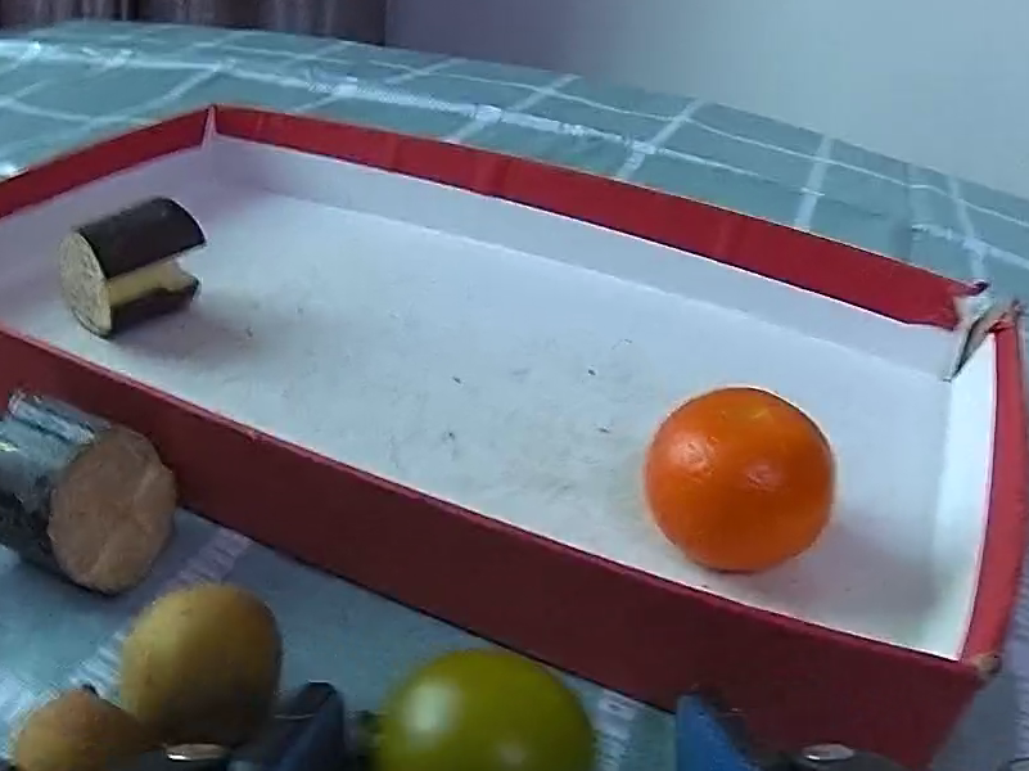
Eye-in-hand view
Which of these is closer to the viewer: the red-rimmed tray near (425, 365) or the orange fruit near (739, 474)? The orange fruit
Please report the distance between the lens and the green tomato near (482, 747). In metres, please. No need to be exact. 0.12 m
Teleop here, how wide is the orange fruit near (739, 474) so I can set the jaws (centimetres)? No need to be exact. 4 cm
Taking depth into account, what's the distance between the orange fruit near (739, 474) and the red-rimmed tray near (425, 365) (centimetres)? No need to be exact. 11 cm
